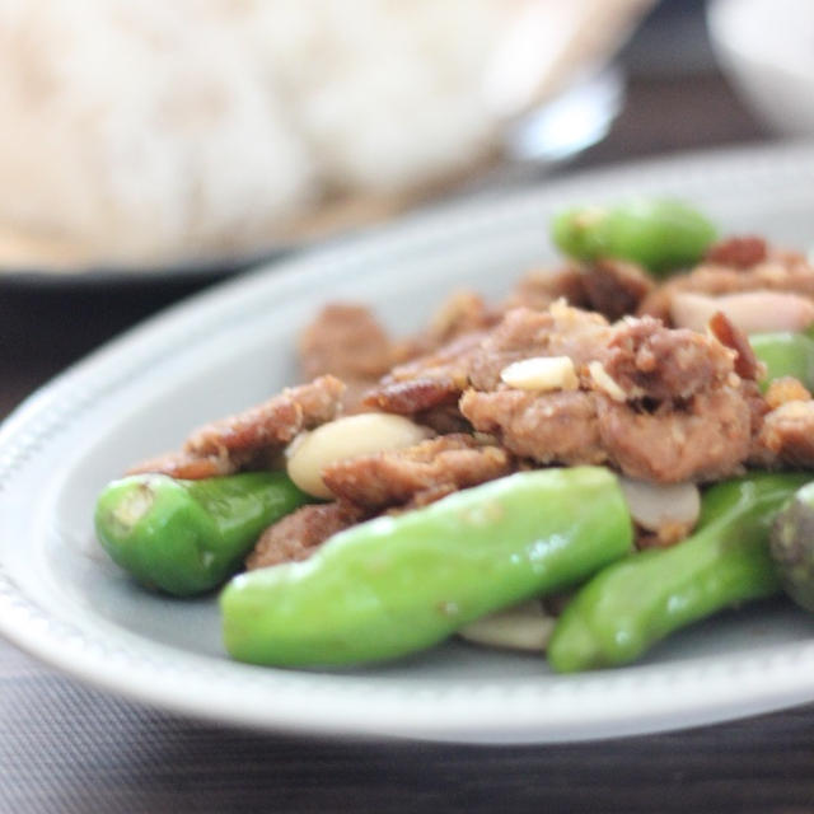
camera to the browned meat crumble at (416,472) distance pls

28.9cm

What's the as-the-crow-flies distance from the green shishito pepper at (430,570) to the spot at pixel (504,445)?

3.3cm

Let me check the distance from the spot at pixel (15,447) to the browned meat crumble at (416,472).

8.8cm

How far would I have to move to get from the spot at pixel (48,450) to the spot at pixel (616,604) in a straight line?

12.1cm

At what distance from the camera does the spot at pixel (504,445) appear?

29.5cm

